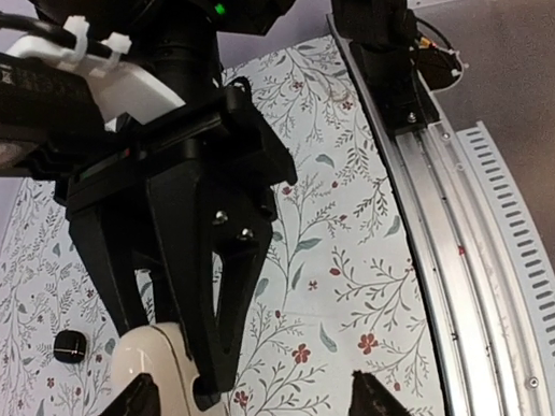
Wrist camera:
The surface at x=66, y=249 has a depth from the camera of 511 mm.
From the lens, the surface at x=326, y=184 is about 416 mm away.
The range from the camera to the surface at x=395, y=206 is 373 mm.
